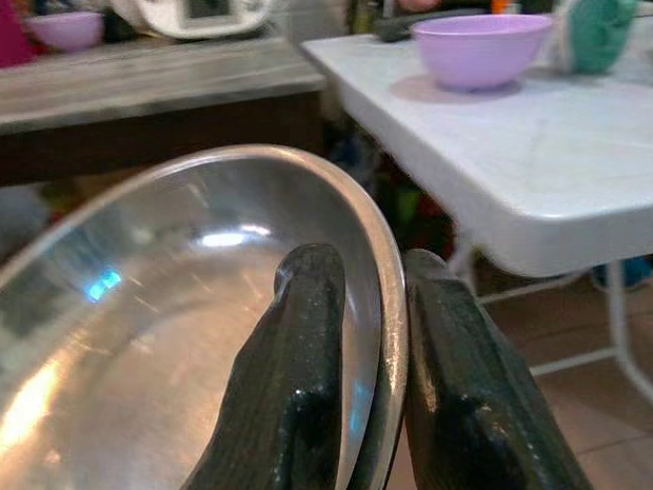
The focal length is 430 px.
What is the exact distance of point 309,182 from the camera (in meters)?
0.139

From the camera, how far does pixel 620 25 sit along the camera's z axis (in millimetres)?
399

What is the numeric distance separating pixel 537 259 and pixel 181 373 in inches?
7.37

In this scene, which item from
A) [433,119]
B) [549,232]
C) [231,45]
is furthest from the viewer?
[231,45]

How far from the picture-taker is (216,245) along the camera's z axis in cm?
17.0

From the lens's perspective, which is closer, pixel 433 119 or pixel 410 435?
pixel 410 435

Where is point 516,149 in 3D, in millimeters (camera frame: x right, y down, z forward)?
(136, -69, 304)

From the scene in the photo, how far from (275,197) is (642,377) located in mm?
1126

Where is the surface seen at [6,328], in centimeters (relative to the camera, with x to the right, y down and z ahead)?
(-12.0, 3.1, 15.9)

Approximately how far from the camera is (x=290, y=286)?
79 millimetres

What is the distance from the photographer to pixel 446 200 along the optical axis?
30.7cm

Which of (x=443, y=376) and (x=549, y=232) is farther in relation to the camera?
(x=549, y=232)

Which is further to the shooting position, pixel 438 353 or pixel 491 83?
pixel 491 83

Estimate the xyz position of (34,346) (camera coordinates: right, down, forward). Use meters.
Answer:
(-0.112, 0.039, 0.163)

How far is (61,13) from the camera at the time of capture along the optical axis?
0.958 meters

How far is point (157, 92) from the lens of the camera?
537 mm

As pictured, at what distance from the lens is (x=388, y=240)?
9.8 cm

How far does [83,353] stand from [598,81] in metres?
0.487

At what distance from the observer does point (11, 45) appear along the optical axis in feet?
2.645

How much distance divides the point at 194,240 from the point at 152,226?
0.72 inches

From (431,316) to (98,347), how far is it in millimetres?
145

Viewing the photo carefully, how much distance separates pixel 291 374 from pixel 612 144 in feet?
1.062

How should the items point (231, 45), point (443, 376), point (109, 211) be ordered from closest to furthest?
point (443, 376) → point (109, 211) → point (231, 45)
